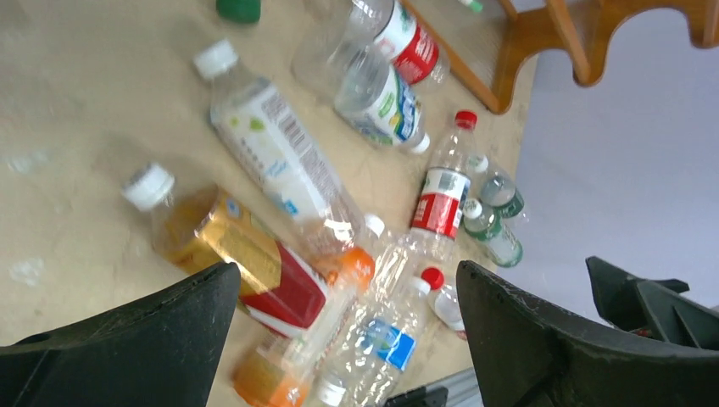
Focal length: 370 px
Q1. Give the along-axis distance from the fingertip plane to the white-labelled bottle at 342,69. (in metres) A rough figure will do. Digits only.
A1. 0.23

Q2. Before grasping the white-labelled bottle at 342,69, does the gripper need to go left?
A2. yes

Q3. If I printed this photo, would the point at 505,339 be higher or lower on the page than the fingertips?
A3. lower

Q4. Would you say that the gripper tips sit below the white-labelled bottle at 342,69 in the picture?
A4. yes

